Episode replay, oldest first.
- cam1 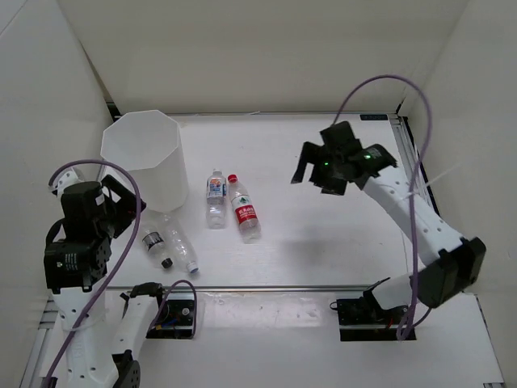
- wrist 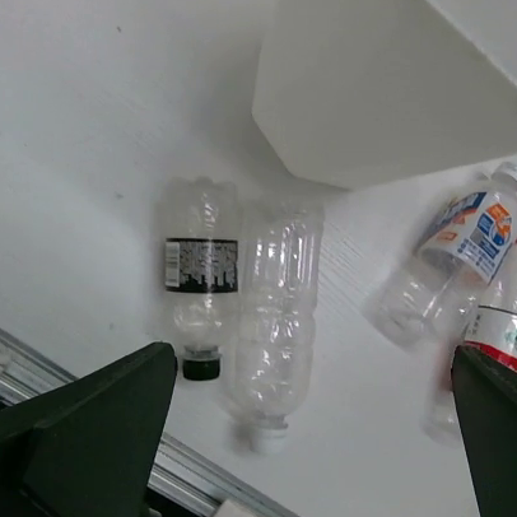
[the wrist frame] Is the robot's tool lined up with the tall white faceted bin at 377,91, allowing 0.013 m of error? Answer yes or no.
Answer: no
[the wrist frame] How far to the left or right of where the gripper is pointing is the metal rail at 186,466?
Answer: left: 0.117 m
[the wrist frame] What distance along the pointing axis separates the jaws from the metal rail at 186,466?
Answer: 0.075 m
